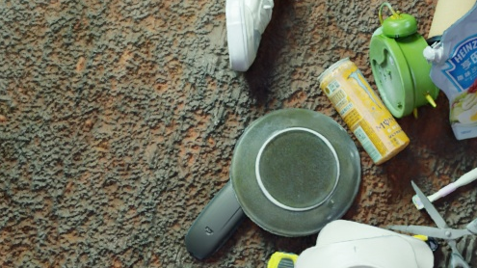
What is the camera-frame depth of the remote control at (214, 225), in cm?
119.8
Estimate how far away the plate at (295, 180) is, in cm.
119.9
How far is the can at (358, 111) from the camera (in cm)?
120.9
